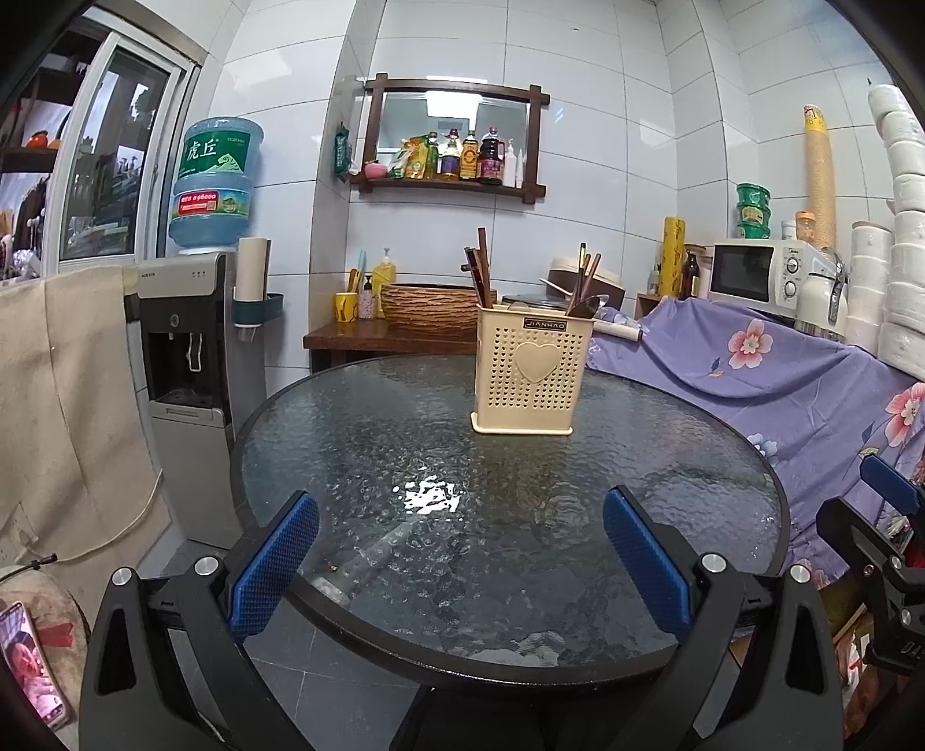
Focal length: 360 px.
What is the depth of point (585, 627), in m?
0.18
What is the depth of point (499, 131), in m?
1.20
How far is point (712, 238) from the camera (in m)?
1.10
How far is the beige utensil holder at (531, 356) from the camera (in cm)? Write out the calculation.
Actual span: about 13.4 cm
Edge pixels: (476, 367), (582, 375)
Apparent span = sqrt((582 - 476)^2 + (375 - 367)^2) = 106 px
Distance = focal length * actual span / apparent span = 360 * 13.4 / 106 = 45.5 cm
